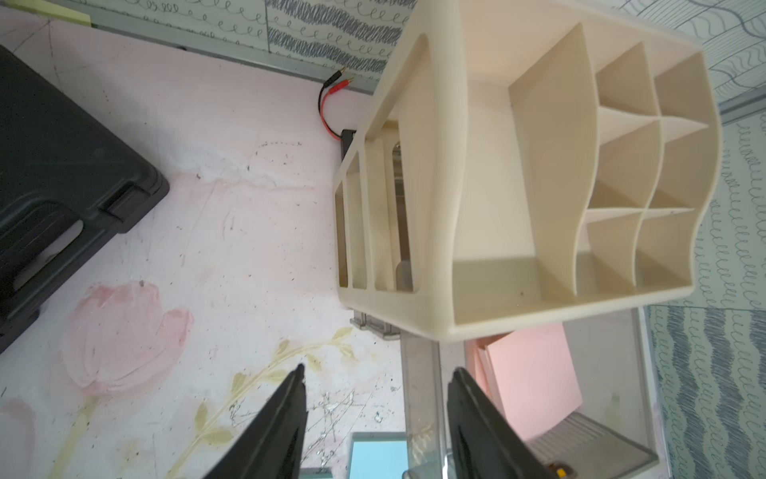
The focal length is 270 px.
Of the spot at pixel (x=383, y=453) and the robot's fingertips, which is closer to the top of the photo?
The robot's fingertips are nearer the top of the photo than the spot at pixel (x=383, y=453).
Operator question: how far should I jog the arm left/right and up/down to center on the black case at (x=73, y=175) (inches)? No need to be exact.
Approximately 11 inches left and 1 inch up.
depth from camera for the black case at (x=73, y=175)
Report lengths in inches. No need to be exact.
About 9 inches.
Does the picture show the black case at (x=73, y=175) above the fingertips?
Yes.
